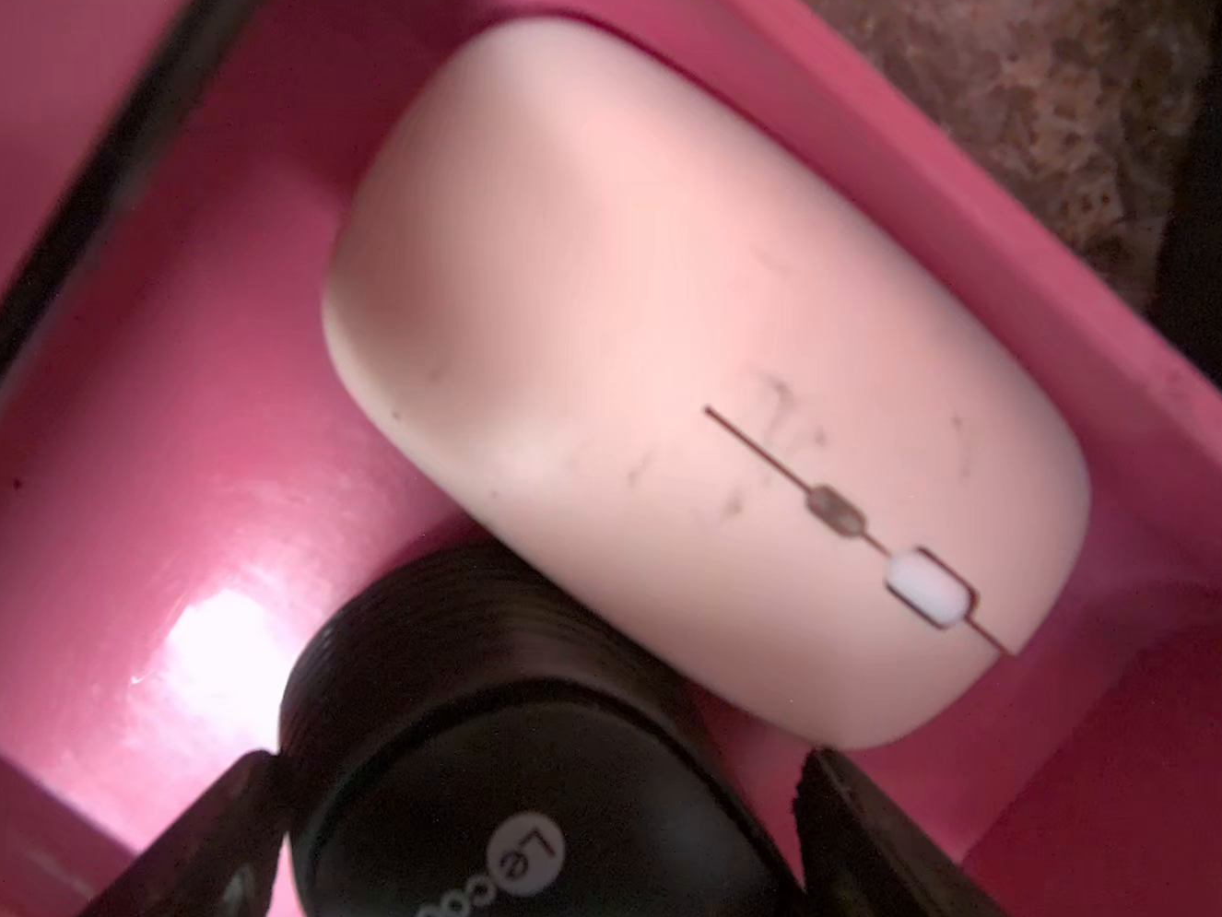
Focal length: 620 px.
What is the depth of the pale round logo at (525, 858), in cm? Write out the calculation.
Physical span ≈ 1.0 cm
Opposite edges: (525, 811), (525, 896)
Span in pixels = 896 - 811 = 85 px
Distance = focal length · physical span / span in pixels = 620 · 1.0 / 85 = 7.3 cm
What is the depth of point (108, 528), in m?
0.103
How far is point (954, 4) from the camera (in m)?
0.103
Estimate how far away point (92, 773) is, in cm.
10.8
